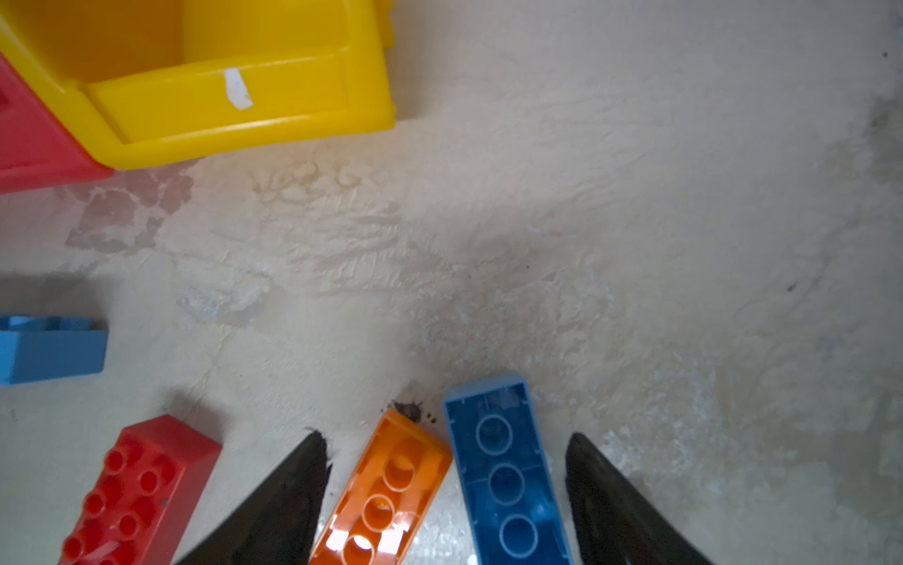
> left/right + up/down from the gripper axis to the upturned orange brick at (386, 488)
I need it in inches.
left by 1.0 in / down by 1.6 in
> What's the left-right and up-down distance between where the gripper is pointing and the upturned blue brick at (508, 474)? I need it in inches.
right by 0.9 in / down by 1.1 in
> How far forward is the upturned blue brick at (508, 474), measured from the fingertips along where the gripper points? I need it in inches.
0.6 in
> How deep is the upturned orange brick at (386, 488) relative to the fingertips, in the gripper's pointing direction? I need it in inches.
0.7 in
